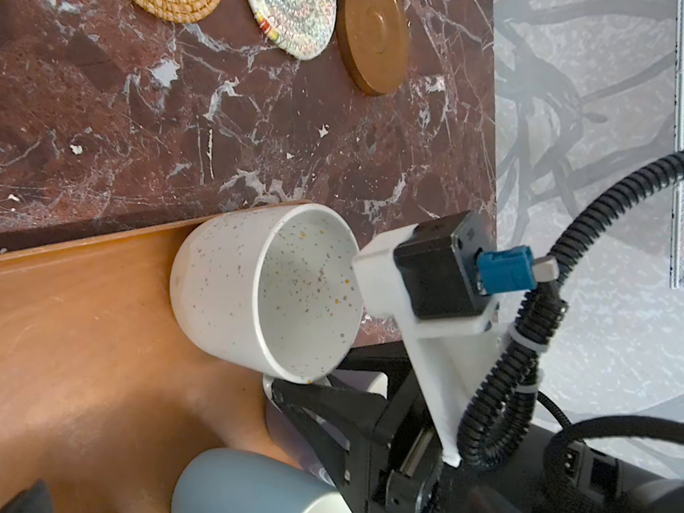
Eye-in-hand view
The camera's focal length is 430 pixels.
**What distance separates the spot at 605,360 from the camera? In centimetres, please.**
about 73.3 cm

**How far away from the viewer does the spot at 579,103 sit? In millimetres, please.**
about 712 mm

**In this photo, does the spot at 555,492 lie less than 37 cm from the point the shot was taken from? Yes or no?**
yes

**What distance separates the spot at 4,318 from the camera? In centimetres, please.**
about 18.4 cm

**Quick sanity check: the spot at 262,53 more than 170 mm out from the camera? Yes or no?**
yes

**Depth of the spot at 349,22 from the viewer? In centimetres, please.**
about 39.7 cm

